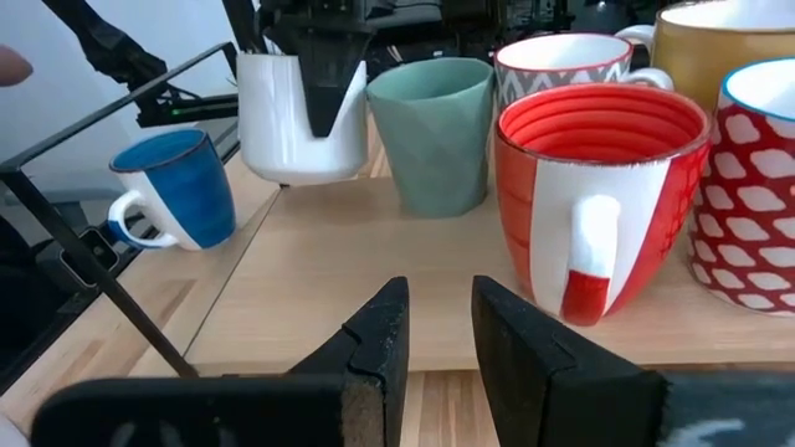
Which way would a fan aimed from the teal-green mug near (432,130) at the white mug near (302,124) push the air, right or left as seen by the camera? Left
To bring the white mug near (302,124) and the gripper together by moving only the white mug near (302,124), which way should it go in the camera view: left or right? Right
